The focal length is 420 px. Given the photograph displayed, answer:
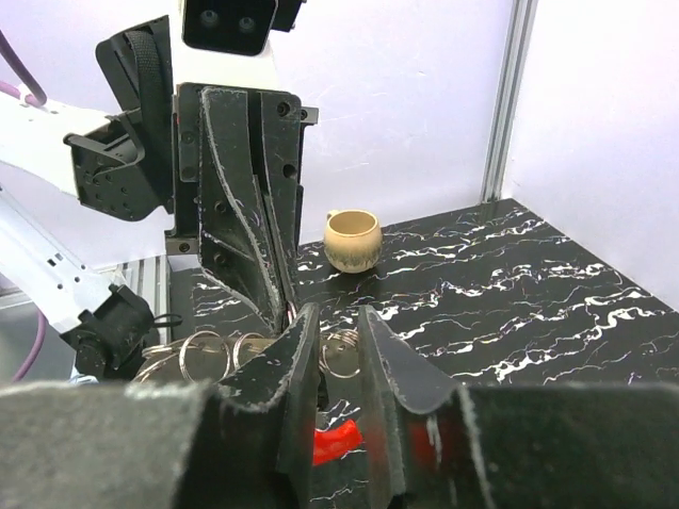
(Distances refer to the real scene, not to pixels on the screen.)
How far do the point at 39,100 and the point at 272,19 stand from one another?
0.789 ft

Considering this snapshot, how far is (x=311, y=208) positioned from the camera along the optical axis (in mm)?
857

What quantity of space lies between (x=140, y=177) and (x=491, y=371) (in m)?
0.479

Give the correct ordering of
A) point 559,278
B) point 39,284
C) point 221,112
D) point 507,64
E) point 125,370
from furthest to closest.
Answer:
point 507,64, point 559,278, point 125,370, point 39,284, point 221,112

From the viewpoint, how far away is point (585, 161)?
72.5 cm

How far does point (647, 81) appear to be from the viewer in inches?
23.37

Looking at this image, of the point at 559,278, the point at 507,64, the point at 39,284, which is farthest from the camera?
the point at 507,64

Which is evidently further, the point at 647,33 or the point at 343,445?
the point at 647,33

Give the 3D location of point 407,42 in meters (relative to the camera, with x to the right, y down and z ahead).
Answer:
(0.120, -0.373, 0.731)

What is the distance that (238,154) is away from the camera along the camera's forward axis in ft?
0.674

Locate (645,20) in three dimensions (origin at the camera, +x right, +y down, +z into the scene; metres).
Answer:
(0.427, -0.327, 0.577)

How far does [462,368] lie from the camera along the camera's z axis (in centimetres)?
55.9

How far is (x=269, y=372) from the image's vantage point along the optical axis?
8.5cm

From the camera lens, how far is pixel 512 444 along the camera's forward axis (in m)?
0.031

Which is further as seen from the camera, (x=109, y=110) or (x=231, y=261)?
(x=109, y=110)

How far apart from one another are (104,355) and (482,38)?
79.6 cm

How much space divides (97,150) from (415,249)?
0.582 meters

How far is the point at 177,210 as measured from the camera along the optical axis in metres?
0.234

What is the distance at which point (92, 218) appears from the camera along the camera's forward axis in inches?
28.87

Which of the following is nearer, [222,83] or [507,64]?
[222,83]

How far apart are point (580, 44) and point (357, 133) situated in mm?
398

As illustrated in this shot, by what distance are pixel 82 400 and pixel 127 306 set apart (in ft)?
1.677

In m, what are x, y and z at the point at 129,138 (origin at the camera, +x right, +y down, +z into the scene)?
(-0.162, -0.089, 0.321)
